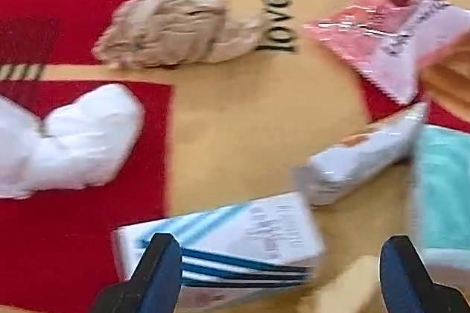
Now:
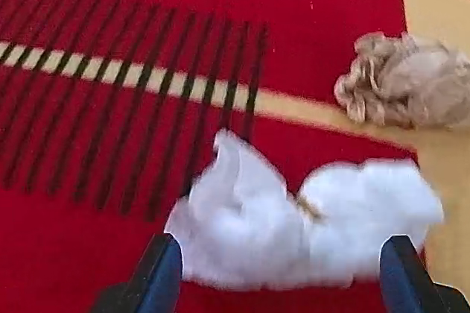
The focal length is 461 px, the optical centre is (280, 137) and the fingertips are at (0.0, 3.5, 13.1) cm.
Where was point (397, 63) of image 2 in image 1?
[130, 15]
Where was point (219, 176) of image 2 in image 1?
out of view
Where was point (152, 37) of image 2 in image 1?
out of view
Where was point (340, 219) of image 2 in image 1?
[61, 135]
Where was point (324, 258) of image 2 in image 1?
[45, 162]
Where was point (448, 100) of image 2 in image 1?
[182, 36]
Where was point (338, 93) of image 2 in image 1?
[98, 51]
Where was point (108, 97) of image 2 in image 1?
out of view
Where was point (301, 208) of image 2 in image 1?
[37, 132]
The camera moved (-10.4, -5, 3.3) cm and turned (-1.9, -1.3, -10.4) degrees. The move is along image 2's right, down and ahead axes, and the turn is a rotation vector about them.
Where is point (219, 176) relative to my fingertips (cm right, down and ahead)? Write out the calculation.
Same point in image 1: out of view, so can't triangulate
Estimated depth ~ 12.2 cm
Right of the camera = (x - centre x) * depth / focal length = (219 - 280) * 12.2 / 461 = -1.6 cm
Down from the camera = (y - centre y) * depth / focal length = (176 - 137) * 12.2 / 461 = 1.0 cm
Offset = (right, down, depth) - fingertips = (-1.6, 1.0, 12.2) - (0.0, 3.5, 13.1) = (-1.6, -2.5, -0.9) cm
Between the fingers? no
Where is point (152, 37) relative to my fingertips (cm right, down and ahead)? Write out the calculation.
Same point in image 1: out of view, so can't triangulate
Estimated depth ~ 19.8 cm
Right of the camera ~ -5.8 cm
Down from the camera ~ -4.5 cm
Offset = (right, down, depth) - fingertips = (-5.8, -4.5, 19.8) - (0.0, 3.5, 13.1) = (-5.8, -8.0, 6.7) cm
Between the fingers? no
